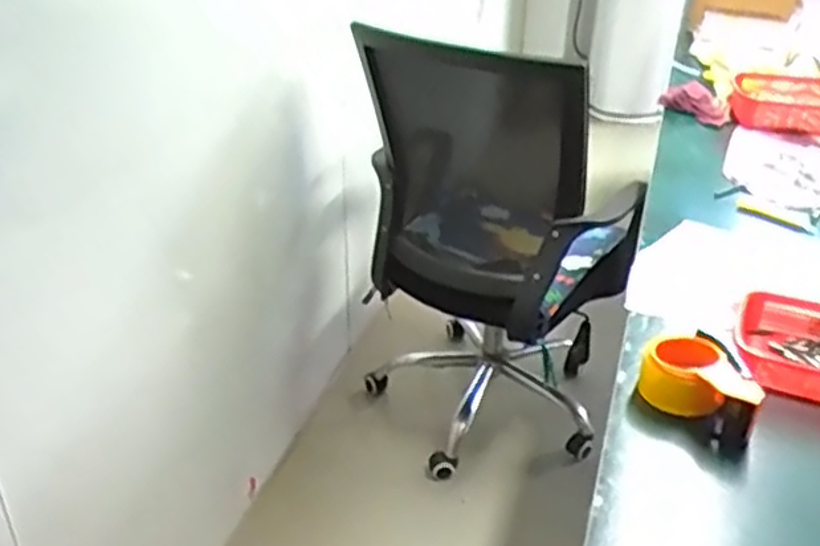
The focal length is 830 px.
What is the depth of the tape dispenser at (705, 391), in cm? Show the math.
Edges: (642, 348), (754, 419)
Physical size ~ 15.0 cm
Size in the image = sqrt((754 - 642)**2 + (419 - 348)**2) = 133 px
Distance = focal length * physical size / size in the image = 830 * 15.0 / 133 = 93.6 cm
